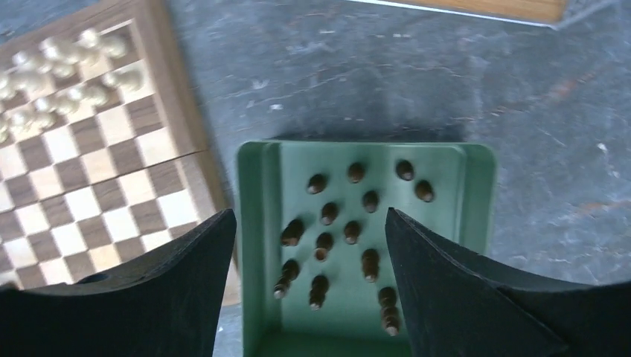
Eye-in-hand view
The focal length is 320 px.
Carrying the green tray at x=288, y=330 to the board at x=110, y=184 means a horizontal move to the left in the frame.
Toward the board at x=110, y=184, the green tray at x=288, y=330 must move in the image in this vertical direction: up.
